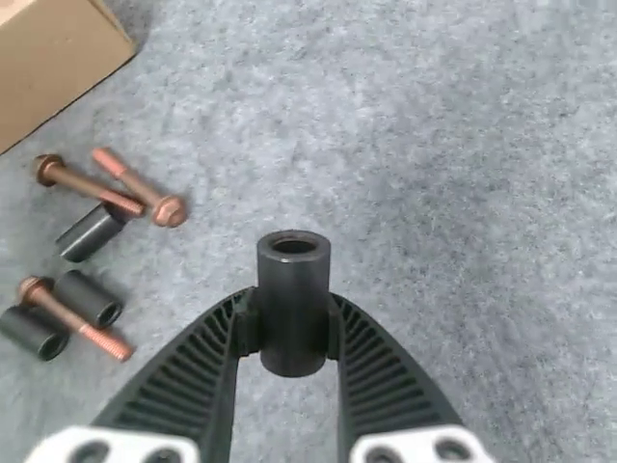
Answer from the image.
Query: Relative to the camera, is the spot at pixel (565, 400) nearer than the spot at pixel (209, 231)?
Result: Yes.
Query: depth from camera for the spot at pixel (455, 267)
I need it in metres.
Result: Approx. 0.227 metres.
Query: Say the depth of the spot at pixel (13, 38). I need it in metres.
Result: Approx. 0.226 metres.
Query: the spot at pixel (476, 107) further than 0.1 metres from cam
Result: Yes.
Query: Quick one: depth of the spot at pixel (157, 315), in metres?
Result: Approx. 0.244 metres.
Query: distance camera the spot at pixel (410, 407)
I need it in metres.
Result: Approx. 0.085 metres.
